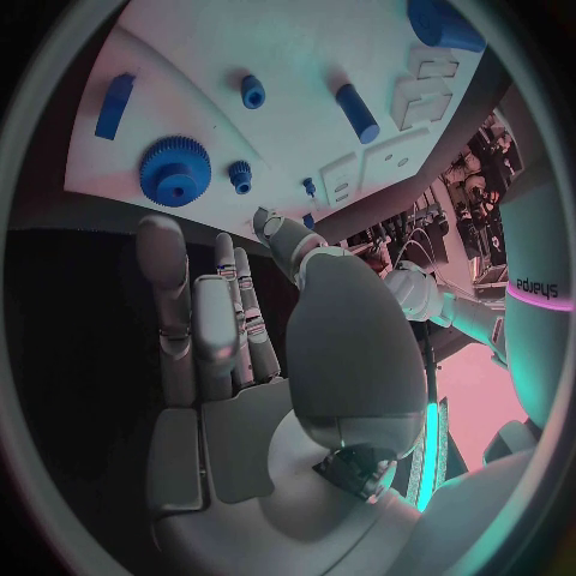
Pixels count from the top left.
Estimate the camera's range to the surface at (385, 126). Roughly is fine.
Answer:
132mm.
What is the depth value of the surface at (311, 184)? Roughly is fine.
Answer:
200mm.
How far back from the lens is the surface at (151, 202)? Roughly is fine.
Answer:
121mm.
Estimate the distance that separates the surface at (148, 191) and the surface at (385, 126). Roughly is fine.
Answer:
253mm.
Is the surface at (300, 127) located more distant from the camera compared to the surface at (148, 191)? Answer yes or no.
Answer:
Yes.
